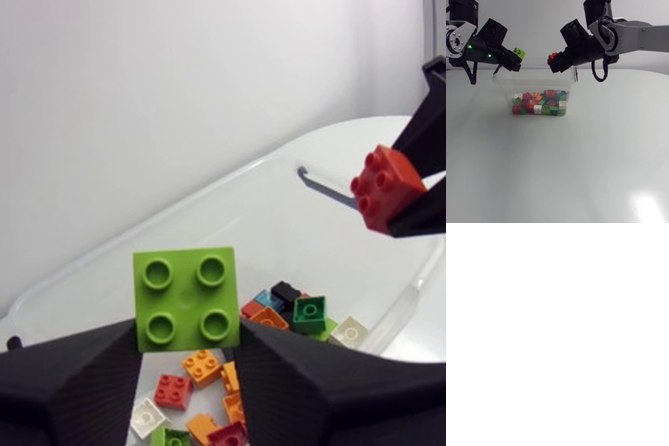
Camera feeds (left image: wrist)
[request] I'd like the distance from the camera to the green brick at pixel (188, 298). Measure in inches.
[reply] It's 3.8 in away.
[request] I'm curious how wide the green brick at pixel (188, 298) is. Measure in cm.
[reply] About 3.0 cm.
